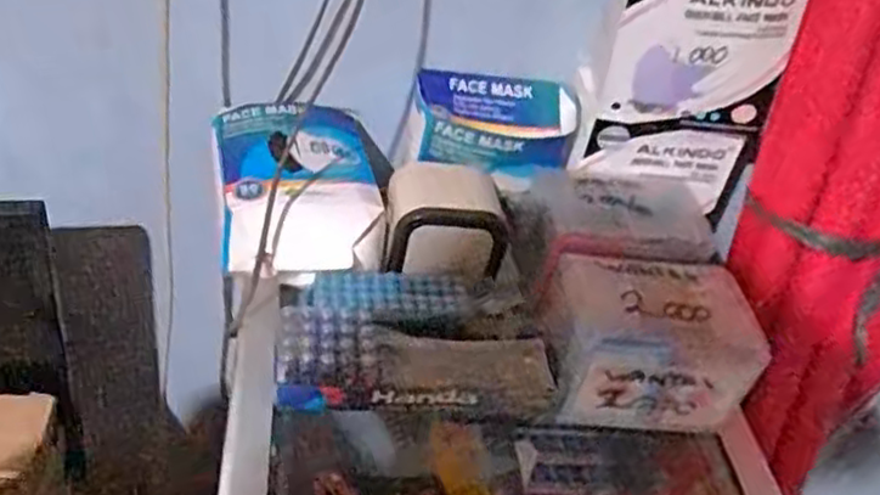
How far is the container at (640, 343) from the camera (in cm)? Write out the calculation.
Edge pixels: (546, 343), (768, 343)
True size ≈ 15.9 cm
Size in the image = 768 - 546 = 222 px
Focal length ≈ 830 px
Depth = focal length * true size / size in the image = 830 * 15.9 / 222 = 59.4 cm
